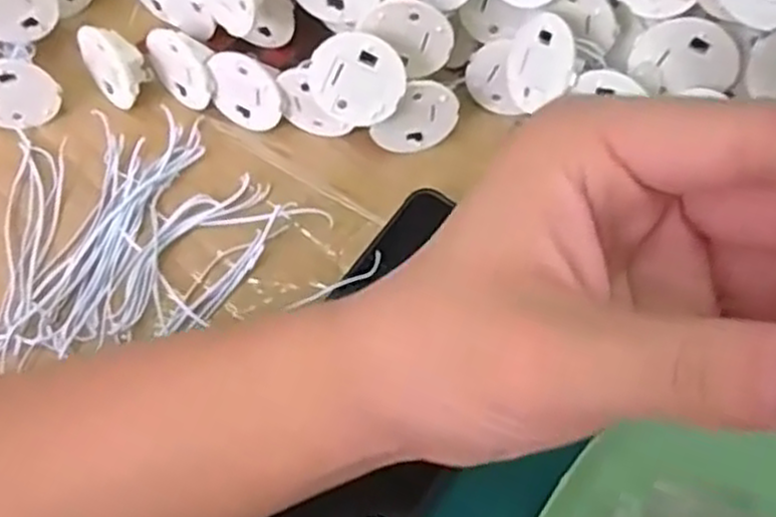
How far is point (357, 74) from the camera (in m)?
0.316
